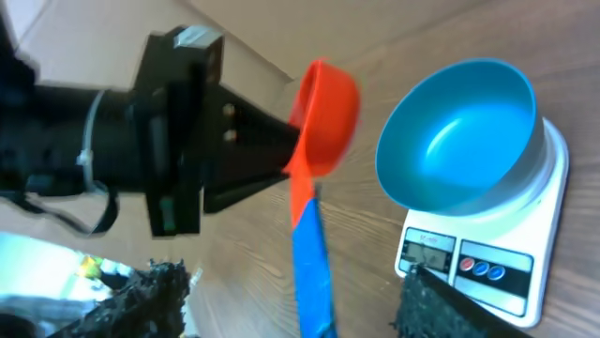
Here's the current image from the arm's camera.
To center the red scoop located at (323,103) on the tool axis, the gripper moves 0.5 inches right and 1.5 inches up.
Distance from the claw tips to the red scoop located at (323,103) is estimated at 3.2 inches.
